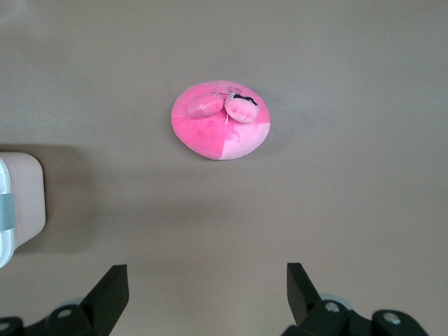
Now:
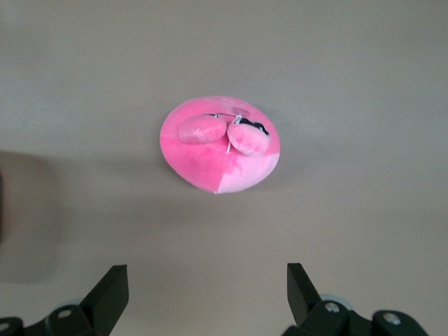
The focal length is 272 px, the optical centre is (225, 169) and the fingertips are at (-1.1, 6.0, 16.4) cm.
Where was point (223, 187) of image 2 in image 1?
[226, 152]
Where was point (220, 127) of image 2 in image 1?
[219, 101]
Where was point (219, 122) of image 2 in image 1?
[217, 98]
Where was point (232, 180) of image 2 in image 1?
[232, 145]
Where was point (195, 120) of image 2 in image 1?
[199, 97]
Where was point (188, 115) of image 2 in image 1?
[193, 96]
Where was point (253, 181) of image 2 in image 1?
[250, 147]
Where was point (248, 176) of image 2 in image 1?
[244, 142]
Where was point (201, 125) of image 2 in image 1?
[204, 101]
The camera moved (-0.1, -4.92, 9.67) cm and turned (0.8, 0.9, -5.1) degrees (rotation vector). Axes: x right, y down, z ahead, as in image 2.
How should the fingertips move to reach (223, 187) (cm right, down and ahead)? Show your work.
In image 1: (226, 152)
Lens distortion: small
Corrected for the turn = (226, 152) rotated by (-0.8, -0.9, 5.1) degrees = (223, 156)
Shift in y = 156 - 187 = -31 px
Pixels from centre = 156 - 169 = -13 px
Depth = (focal length * move down - pixels from centre * move ahead) / shift = (272 * (-4.92) - (-13) * 9.67) / (-31) = (-1338.24 - (-125.71)) / (-31) = -1212.53 / (-31) = 39.1 cm
Right of the camera = (x - centre x) * depth / focal length = (223 - 225) * 39.1 / 272 = -0.3 cm
Down from the camera = (y - centre y) * depth / focal length = (187 - 169) * 39.1 / 272 = 2.6 cm
Offset = (right, down, depth) - fingertips = (-0.3, 2.6, 39.1) - (-1.1, 6.0, 16.4) = (0.8, -3.4, 22.7) cm
Between the fingers? no
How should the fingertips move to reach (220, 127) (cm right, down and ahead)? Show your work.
In image 1: (219, 101)
Lens distortion: small
Corrected for the turn = (219, 101) rotated by (-0.8, -0.9, 5.1) degrees = (221, 105)
Shift in y = 105 - 127 = -22 px
Pixels from centre = 105 - 169 = -64 px
Depth = (focal length * move down - pixels from centre * move ahead) / shift = (272 * (-4.92) - (-64) * 9.67) / (-22) = (-1338.24 - (-618.88)) / (-22) = -719.36 / (-22) = 32.7 cm
Right of the camera = (x - centre x) * depth / focal length = (220 - 225) * 32.7 / 272 = -0.6 cm
Down from the camera = (y - centre y) * depth / focal length = (127 - 169) * 32.7 / 272 = -5.0 cm
Offset = (right, down, depth) - fingertips = (-0.6, -5.0, 32.7) - (-1.1, 6.0, 16.4) = (0.5, -11.0, 16.3) cm
Between the fingers? no
